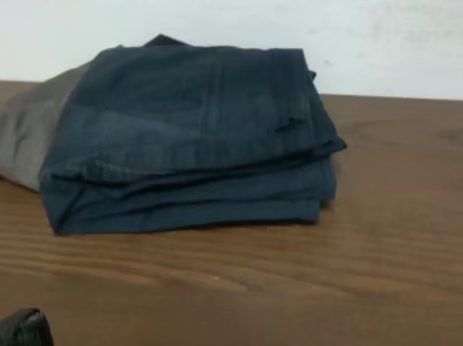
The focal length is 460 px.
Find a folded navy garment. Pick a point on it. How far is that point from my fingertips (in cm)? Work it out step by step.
Where the fingertips would meet: at (266, 331), depth ≈ 9.5 cm
Folded navy garment: at (189, 134), depth ≈ 40.0 cm
Ahead = object depth - fingertip depth = 40.0 - 9.5 = 30.5 cm
Right of the fingertips ≈ -6.9 cm
Down from the fingertips ≈ -6.4 cm
Straight-line distance = √(ahead² + right² + down²) = √(30.5² + (-6.9)² + (-6.4)²) = 31.9 cm
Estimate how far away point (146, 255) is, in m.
0.346
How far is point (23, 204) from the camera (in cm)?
39.4
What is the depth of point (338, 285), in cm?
32.5
